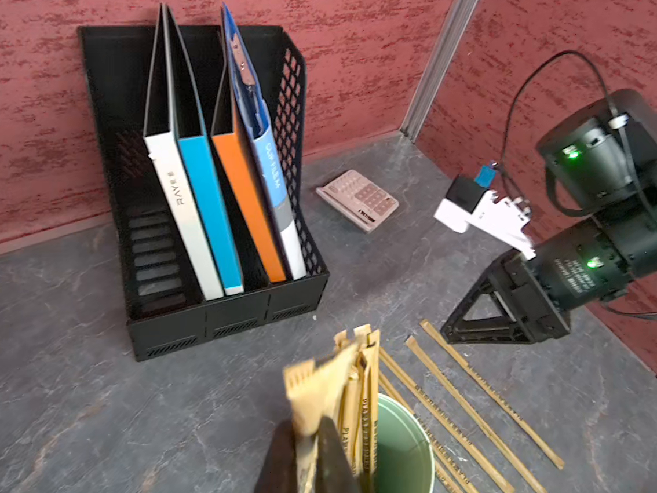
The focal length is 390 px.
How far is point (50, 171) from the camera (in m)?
0.541
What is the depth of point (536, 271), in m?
0.325
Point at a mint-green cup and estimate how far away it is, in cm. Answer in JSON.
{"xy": [404, 462], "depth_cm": 37.2}
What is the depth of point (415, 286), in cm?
65.1
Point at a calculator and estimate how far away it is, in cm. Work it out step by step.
Pixel: (365, 203)
Opposite edges: (334, 179), (385, 219)
Size in the image = sqrt((385 - 334)^2 + (219 - 179)^2) = 65 px
Actual size ≈ 11.8 cm
Depth = focal length * actual size / size in the image = 390 * 11.8 / 65 = 70.8 cm
